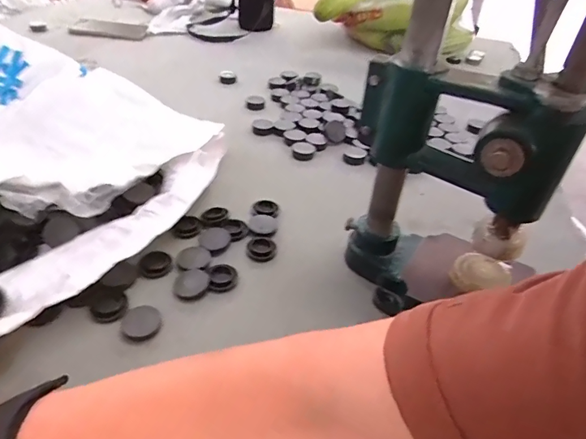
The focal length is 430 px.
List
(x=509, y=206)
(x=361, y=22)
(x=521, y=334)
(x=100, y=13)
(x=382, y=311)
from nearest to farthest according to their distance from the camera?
(x=521, y=334) → (x=509, y=206) → (x=382, y=311) → (x=361, y=22) → (x=100, y=13)

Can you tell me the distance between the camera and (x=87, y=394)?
0.23 metres

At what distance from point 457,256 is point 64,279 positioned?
1.189ft

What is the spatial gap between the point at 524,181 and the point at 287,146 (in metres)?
0.38

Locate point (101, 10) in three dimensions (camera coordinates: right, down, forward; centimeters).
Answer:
(-53.1, -57.9, 119.7)

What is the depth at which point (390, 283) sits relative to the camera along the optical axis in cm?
41.8

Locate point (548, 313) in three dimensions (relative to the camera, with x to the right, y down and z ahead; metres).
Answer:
(0.102, 0.038, 0.172)

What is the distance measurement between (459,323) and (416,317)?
0.02 m

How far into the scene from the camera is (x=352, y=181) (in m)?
0.61

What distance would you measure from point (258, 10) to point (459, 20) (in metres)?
0.51

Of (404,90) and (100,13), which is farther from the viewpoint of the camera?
(100,13)

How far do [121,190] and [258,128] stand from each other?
288 mm

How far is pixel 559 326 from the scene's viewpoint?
0.17 metres

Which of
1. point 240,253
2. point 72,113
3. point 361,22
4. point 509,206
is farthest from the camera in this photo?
point 361,22

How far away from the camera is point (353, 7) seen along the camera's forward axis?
1.00 m

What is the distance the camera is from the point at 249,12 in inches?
45.06

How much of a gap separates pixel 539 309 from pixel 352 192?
0.43 m

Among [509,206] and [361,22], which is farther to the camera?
[361,22]

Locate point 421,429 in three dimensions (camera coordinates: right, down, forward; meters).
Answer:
(0.052, 0.085, 0.174)

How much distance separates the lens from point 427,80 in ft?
1.04

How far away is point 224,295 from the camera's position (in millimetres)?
411

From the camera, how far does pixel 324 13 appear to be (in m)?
1.09
